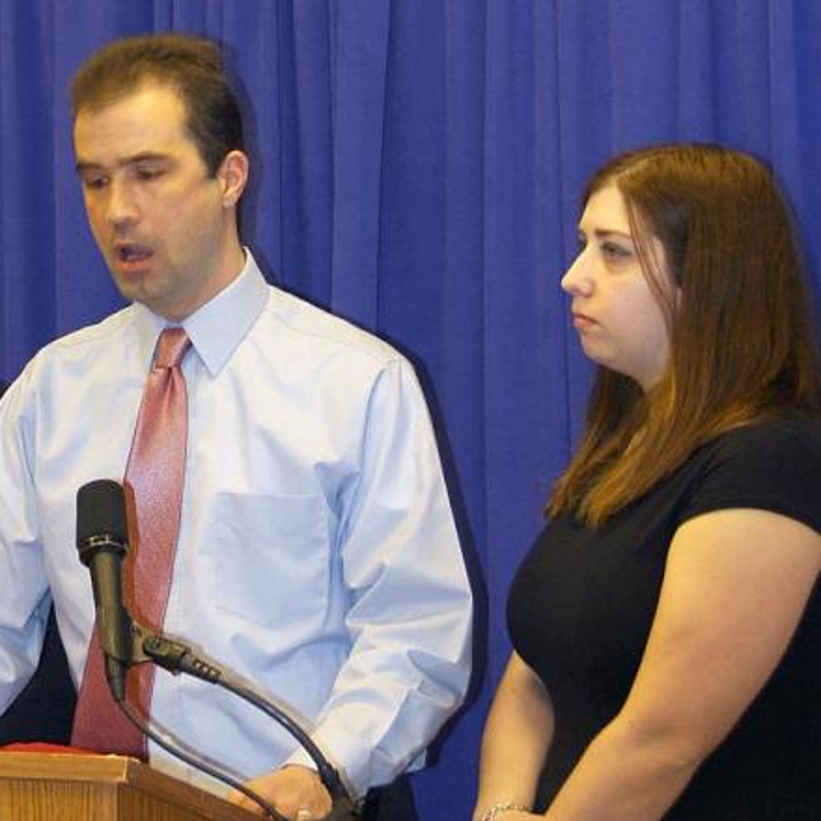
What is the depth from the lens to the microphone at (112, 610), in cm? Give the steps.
Opposite edges: (109, 479), (117, 702)
Actual size parallel to the image plane ≈ 15.9 cm
Size in the image = √((117 − 109)² + (702 − 479)²) = 223 px
Focal length ≈ 3710 px
Depth = focal length × actual size / size in the image = 3710 × 15.9 / 223 = 264.5 cm
